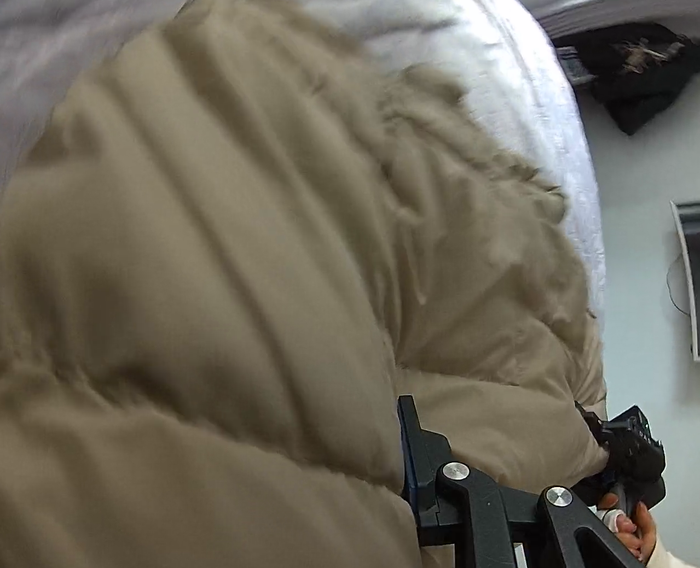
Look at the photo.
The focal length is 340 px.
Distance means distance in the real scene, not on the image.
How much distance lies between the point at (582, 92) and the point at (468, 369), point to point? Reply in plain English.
Taking depth into account, the point at (582, 92) and the point at (468, 369) are 231.1 centimetres apart.
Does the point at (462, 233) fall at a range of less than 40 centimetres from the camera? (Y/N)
Y
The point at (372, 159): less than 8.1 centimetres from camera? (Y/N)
N
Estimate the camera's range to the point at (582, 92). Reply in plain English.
Looking through the camera, the point at (582, 92) is about 150.3 centimetres away.
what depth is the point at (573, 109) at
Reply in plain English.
From the viewpoint of this photo, the point at (573, 109) is 90.8 centimetres away.
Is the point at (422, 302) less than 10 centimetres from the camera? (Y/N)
N
